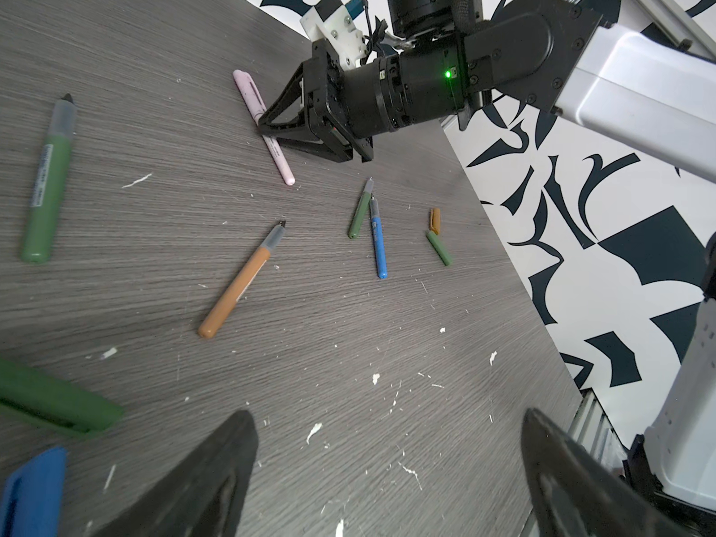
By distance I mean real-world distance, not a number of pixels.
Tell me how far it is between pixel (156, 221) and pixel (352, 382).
192mm
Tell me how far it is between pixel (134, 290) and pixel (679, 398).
467mm
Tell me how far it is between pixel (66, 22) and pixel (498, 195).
784mm
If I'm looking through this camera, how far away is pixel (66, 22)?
250mm
